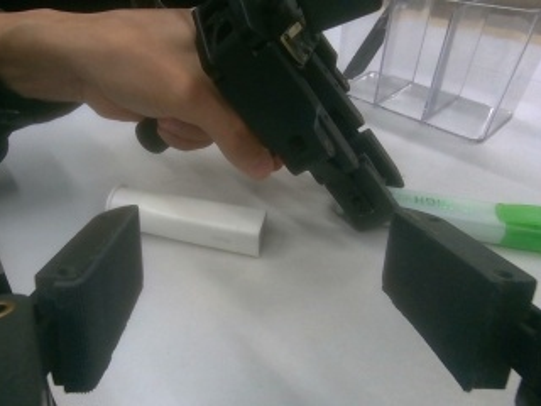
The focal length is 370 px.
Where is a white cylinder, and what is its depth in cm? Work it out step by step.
Pixel: (220, 225)
Opposite edges: (180, 239), (189, 198)
Apparent size = sqrt((189 - 180)**2 + (239 - 198)**2) = 42 px
Actual size ~ 2.4 cm
Distance from the camera = focal length * actual size / apparent size = 370 * 2.4 / 42 = 21.1 cm
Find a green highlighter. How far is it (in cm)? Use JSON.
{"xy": [536, 229], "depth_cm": 18.0}
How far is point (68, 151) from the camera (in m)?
0.297
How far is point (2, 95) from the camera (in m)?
0.197
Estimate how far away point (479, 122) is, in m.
0.250
